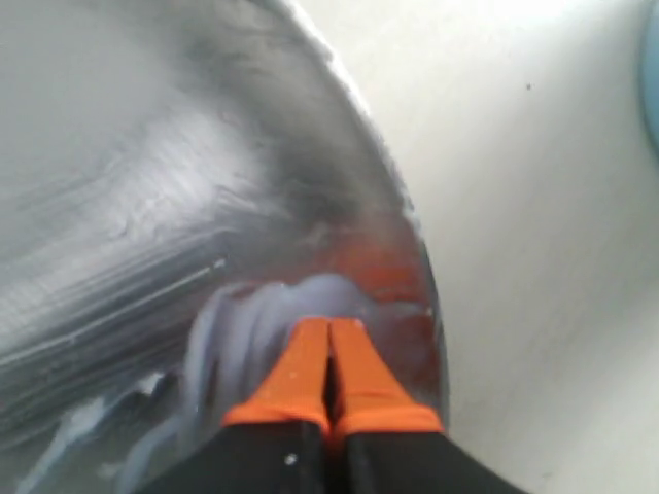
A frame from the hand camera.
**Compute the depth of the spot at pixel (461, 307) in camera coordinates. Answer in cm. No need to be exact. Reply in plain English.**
The photo places the spot at pixel (461, 307) at a depth of 14 centimeters.

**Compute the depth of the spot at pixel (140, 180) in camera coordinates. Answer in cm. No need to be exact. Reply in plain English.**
The photo places the spot at pixel (140, 180) at a depth of 11 centimeters.

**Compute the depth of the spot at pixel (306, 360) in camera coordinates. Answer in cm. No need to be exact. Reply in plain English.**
The photo places the spot at pixel (306, 360) at a depth of 9 centimeters.

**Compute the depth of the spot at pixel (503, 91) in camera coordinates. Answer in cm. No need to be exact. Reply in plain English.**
The photo places the spot at pixel (503, 91) at a depth of 14 centimeters.

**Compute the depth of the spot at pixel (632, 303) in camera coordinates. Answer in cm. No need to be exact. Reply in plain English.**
The photo places the spot at pixel (632, 303) at a depth of 16 centimeters.

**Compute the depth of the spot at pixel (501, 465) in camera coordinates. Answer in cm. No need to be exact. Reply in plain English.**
The photo places the spot at pixel (501, 465) at a depth of 15 centimeters.

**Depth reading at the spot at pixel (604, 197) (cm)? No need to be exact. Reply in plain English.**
Measured from the camera, the spot at pixel (604, 197) is 15 centimeters away.

